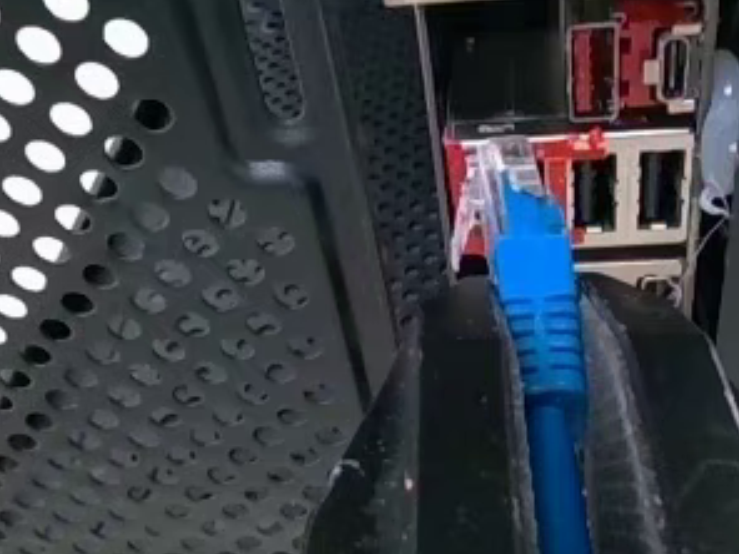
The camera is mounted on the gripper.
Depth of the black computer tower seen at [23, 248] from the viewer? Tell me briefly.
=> Depth: 14.1 centimeters.
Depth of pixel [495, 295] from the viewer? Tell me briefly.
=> Depth: 9.2 centimeters.
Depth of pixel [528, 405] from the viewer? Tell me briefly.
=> Depth: 8.4 centimeters.
